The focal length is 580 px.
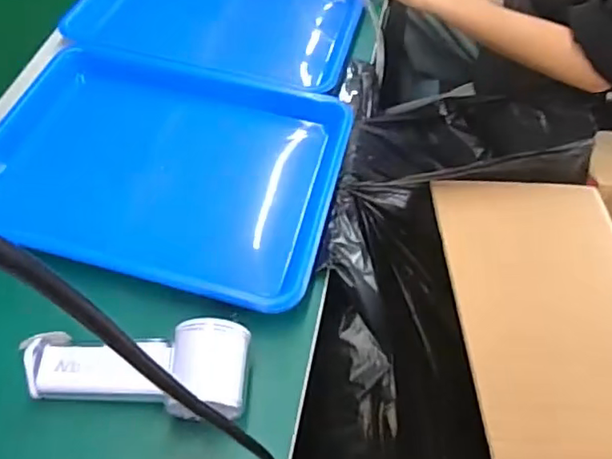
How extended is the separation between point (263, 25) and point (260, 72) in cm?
7.4

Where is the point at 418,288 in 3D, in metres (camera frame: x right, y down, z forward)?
(0.124, 0.062, 0.662)

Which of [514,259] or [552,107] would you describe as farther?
[552,107]

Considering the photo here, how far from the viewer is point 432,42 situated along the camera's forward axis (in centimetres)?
120.3

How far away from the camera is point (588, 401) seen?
0.576 m

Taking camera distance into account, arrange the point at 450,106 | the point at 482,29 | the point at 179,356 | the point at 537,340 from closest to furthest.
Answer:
the point at 179,356
the point at 537,340
the point at 482,29
the point at 450,106

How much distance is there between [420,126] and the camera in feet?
2.522

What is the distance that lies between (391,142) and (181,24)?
0.367m

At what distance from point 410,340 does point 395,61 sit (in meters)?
0.816

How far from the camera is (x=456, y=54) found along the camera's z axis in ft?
3.898

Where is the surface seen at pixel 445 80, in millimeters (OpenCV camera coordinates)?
(304, -329, 1247)

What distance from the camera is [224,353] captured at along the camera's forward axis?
0.426 m

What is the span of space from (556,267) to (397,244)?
160 millimetres

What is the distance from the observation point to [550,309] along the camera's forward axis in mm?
609

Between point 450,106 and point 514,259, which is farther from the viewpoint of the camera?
point 450,106

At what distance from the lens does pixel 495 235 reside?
0.652 metres

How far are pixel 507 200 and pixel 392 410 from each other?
25.8cm

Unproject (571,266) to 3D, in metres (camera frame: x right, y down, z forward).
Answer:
(0.268, 0.034, 0.609)

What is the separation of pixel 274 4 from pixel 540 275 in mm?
543

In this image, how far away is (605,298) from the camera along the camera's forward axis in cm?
58.2

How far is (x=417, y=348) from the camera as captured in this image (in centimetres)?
65.4

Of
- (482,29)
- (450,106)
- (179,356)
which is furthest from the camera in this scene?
(450,106)
